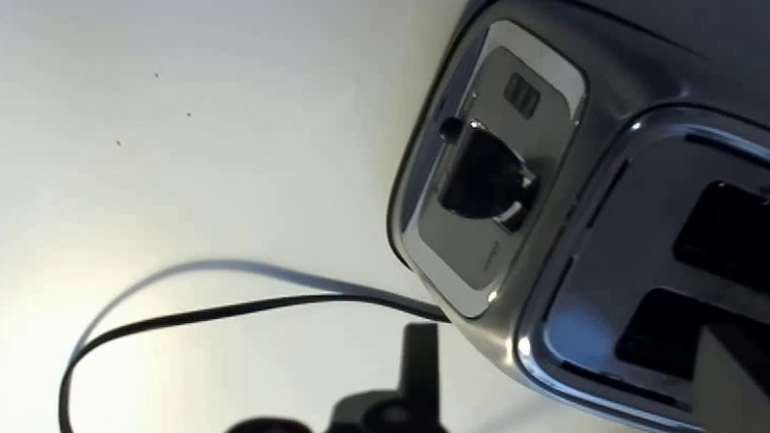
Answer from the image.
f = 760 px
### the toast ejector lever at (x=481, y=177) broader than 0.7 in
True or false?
true

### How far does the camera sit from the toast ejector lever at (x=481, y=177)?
I'd say 0.322 m.

